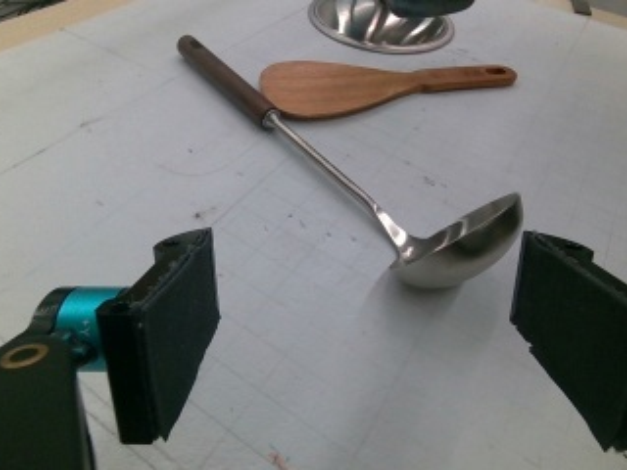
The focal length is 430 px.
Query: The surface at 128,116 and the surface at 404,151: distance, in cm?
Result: About 19.4 cm
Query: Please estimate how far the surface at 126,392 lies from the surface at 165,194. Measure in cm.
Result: About 19.9 cm
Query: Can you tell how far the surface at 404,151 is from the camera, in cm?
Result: About 29.5 cm
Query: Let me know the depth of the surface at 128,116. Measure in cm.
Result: About 29.9 cm
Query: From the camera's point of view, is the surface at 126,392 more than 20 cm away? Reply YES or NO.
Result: NO
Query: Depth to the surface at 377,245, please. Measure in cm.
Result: About 23.8 cm
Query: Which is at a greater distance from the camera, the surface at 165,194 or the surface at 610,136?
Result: The surface at 610,136
